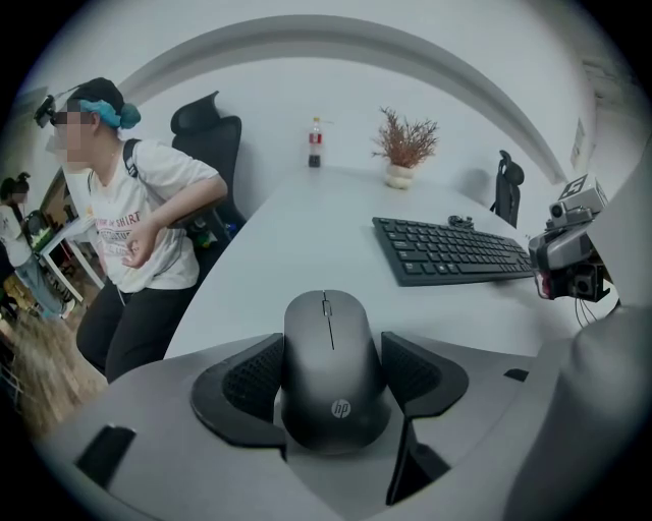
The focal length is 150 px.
From the lens, the spot at pixel (458,208) is about 45.1 cm away.
Of the spot at pixel (364,287) and the spot at pixel (434,156), the shallower in depth is the spot at pixel (364,287).
The camera sees the spot at pixel (249,306) at a depth of 12.3 cm.
From the lens, the spot at pixel (335,123) is about 60.9 cm away.
The estimated depth of the spot at pixel (245,177) from the camera is 74.7 cm.
The distance from the camera to the spot at pixel (460,203) is 52.6 cm.
A string stretched from the spot at pixel (460,203) to the spot at pixel (434,156) would measure 40.6 cm.
